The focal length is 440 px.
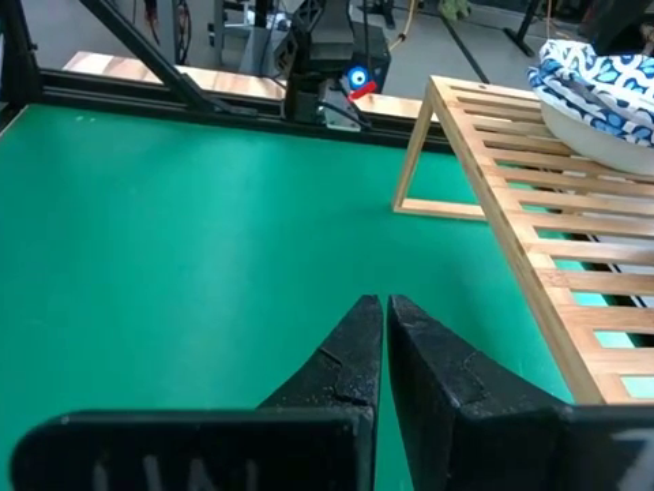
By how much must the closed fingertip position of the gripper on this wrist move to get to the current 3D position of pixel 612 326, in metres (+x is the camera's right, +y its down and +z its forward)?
(0.135, 0.025, 0.118)

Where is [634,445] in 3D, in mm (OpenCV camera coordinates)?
(25, 16, 35)

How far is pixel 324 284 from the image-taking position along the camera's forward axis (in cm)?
44.8

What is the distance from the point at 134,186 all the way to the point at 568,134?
1.476 ft

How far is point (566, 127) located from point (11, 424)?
0.469 meters

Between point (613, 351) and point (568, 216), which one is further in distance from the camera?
point (568, 216)

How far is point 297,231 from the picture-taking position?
1.650 ft

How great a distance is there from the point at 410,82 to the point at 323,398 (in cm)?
308.3

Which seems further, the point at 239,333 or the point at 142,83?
the point at 142,83

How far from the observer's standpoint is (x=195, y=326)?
1.275 feet

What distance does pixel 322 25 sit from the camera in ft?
1.767

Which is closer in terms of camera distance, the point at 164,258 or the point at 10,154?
the point at 164,258

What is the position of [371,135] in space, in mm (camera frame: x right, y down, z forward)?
(68, -166, 672)

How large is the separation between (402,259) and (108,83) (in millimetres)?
494

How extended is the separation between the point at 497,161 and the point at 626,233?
10.5 cm

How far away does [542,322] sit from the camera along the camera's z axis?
9.38 inches

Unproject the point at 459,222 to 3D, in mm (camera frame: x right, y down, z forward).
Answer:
(171, -29, 562)

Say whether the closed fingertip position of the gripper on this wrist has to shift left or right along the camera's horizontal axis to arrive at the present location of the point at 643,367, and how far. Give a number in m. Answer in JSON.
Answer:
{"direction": "right", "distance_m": 0.141}

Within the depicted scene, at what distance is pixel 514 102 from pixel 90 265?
0.440m

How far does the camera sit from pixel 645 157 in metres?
0.328

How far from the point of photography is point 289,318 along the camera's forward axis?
0.411 metres

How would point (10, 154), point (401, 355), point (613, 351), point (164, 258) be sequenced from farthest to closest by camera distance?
point (10, 154) → point (164, 258) → point (613, 351) → point (401, 355)

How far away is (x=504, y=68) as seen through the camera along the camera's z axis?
3417 mm

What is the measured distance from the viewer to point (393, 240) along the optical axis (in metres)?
0.516

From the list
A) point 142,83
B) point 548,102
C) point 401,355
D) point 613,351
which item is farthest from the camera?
point 142,83

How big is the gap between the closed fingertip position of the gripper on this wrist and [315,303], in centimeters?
32.3

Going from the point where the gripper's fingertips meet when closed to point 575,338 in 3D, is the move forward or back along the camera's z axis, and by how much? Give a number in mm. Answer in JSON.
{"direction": "forward", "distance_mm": 109}
